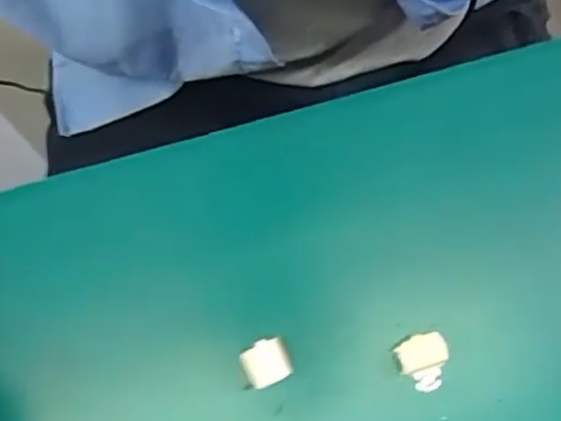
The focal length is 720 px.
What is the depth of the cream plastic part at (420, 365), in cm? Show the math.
Endpoints: (425, 332), (425, 393)
Physical size ≈ 2.9 cm
Apparent size = 393 - 332 = 61 px
Distance from the camera = focal length × physical size / apparent size = 720 × 2.9 / 61 = 34.2 cm
